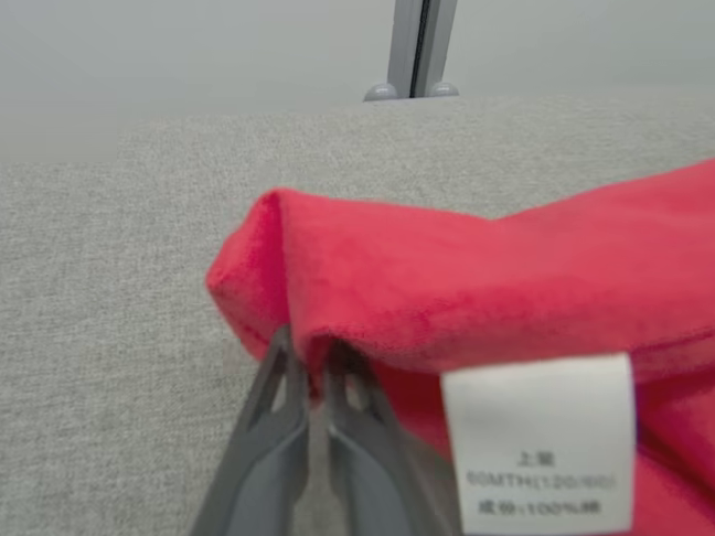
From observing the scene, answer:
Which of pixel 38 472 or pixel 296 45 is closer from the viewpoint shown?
pixel 38 472

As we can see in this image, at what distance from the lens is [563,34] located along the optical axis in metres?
0.632

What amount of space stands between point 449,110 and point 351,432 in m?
0.247

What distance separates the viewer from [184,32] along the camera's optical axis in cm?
54.2

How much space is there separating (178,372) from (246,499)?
8.1 centimetres

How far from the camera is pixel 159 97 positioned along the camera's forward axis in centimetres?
57.5

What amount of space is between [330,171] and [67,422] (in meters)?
0.141

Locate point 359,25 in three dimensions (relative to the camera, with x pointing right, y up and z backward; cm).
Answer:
(0.2, 25.4, -58.0)

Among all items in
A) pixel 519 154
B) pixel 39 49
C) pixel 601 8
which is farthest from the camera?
pixel 601 8

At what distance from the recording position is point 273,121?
272mm

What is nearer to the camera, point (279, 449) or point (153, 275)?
point (279, 449)

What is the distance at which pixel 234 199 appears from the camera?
206 millimetres

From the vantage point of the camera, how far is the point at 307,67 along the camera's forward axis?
595mm

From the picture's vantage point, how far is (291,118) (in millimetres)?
278

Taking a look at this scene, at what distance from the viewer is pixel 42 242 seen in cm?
18.2

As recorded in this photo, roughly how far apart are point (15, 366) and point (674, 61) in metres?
0.779

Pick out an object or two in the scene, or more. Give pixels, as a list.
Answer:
- label (540,446)

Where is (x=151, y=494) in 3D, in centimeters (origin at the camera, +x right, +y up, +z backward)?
(-4.5, -5.0, -11.3)
